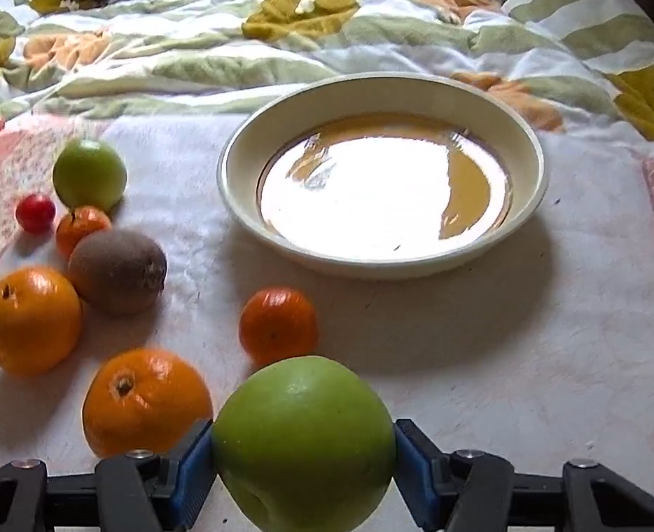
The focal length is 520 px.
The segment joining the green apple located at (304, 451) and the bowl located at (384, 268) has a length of 14.1 centimetres.
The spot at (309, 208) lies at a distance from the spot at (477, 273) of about 10.9 centimetres.
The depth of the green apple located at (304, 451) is 11.1 centimetres.
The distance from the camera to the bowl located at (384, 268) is 24.3 centimetres.
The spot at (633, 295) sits 25.6 centimetres from the camera.
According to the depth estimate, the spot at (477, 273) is 27.8 centimetres from the camera.
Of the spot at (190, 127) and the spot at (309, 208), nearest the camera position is the spot at (309, 208).
